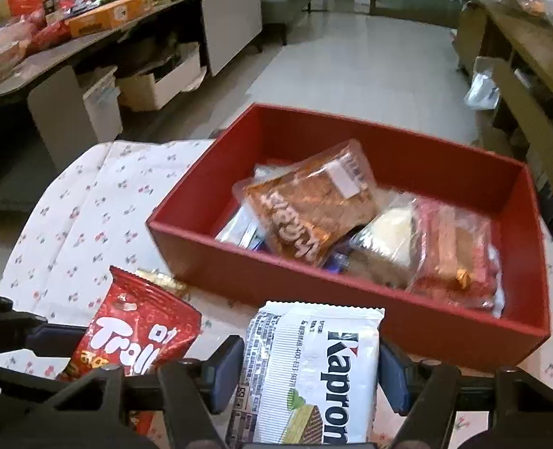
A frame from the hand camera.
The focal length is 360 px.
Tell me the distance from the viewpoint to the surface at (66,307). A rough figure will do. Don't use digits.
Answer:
Twenty-eight centimetres.
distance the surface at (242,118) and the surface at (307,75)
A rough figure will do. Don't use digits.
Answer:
One hundred seven centimetres.
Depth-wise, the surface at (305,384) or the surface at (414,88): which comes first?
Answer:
The surface at (305,384).
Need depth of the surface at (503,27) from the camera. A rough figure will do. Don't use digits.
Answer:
Fifty-seven centimetres.
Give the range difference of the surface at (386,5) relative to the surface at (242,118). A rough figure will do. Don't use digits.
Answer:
One hundred eighty-five centimetres.
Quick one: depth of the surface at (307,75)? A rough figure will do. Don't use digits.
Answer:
One hundred twenty-nine centimetres.
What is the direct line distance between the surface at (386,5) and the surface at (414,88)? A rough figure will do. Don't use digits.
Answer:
One hundred fifty-two centimetres.
